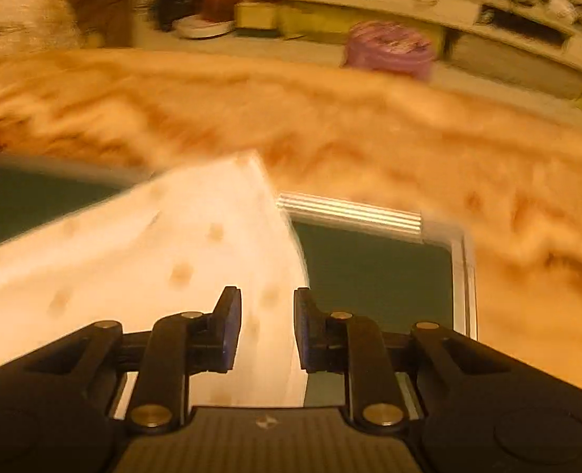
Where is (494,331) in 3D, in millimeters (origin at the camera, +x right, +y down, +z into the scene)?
(145, 69, 248)

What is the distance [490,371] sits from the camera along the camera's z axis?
0.072 meters

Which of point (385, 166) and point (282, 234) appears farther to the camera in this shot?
point (385, 166)

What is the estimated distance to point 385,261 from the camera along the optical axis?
0.265 metres

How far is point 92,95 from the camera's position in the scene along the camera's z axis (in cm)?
39.6

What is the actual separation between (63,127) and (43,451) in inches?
15.82

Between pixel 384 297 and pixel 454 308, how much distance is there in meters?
0.050

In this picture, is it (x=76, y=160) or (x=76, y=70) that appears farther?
(x=76, y=70)

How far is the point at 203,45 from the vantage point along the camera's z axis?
1.586 metres

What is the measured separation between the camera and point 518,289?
271 millimetres

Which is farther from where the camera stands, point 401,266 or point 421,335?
point 401,266

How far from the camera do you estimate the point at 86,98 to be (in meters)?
0.393

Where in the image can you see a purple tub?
(389,49)

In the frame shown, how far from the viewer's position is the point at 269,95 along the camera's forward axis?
406 millimetres

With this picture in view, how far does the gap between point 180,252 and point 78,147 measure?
18.8cm

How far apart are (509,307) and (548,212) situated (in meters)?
0.134

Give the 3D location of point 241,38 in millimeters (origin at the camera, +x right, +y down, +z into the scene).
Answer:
(-216, -905, 1626)

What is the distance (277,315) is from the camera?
8.96 inches
